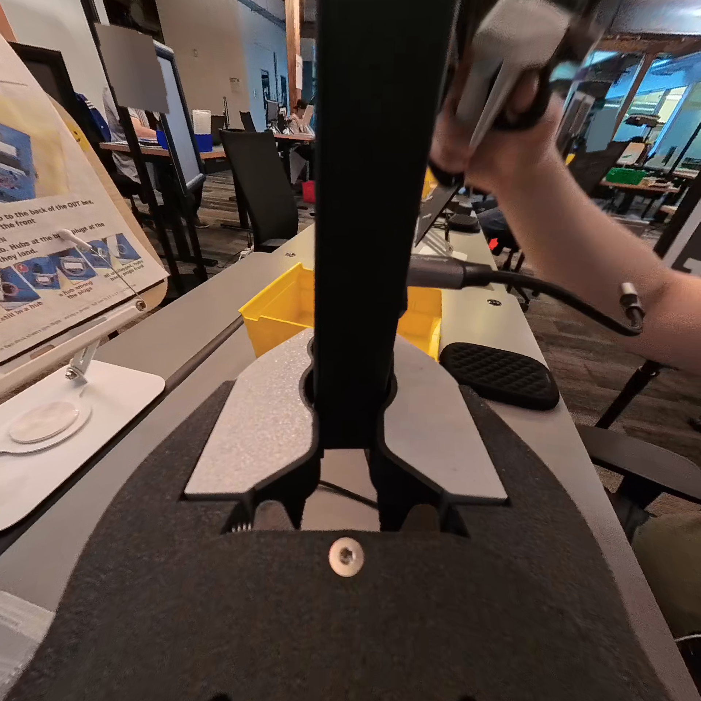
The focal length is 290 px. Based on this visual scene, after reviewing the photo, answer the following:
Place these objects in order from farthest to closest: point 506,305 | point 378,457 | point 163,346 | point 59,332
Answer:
point 506,305, point 163,346, point 59,332, point 378,457

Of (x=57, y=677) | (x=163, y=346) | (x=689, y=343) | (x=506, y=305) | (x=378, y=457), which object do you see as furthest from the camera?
(x=506, y=305)

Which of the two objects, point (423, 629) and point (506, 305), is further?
point (506, 305)

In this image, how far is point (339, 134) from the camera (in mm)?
47

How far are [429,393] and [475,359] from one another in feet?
1.518

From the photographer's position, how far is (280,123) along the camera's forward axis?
13.192 feet

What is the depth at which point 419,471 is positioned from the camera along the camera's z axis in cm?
6.7

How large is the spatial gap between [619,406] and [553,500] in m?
1.053

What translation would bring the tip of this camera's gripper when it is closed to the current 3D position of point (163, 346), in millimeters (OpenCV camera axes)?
(-320, 1, 361)

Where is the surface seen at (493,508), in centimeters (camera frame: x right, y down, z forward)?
(3.0, 3.3, 6.1)

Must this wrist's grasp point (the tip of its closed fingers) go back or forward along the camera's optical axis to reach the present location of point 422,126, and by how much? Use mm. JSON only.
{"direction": "back", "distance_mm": 97}

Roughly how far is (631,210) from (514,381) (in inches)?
222.91

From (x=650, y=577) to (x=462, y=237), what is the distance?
123.7 cm

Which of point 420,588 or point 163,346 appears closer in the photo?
point 420,588

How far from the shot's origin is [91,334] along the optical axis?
29.1 centimetres

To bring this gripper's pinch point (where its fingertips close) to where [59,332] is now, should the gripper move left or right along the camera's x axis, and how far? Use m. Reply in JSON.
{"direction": "left", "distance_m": 0.273}

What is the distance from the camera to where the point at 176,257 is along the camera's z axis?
2.607 m

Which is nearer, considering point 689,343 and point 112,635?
point 112,635

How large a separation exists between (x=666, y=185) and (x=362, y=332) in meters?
4.989

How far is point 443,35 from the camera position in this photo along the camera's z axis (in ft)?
0.134

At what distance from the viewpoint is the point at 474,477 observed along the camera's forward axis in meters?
0.066

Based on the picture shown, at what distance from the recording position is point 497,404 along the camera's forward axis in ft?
1.495

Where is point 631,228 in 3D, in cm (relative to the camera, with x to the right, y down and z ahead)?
(319.0, -138.4, 334.4)

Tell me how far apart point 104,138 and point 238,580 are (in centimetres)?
383.3

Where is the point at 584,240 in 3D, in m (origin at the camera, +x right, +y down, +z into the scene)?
(0.229, -0.108, 0.288)

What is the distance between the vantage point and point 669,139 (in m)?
4.628

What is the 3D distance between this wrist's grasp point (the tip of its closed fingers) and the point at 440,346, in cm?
46.0
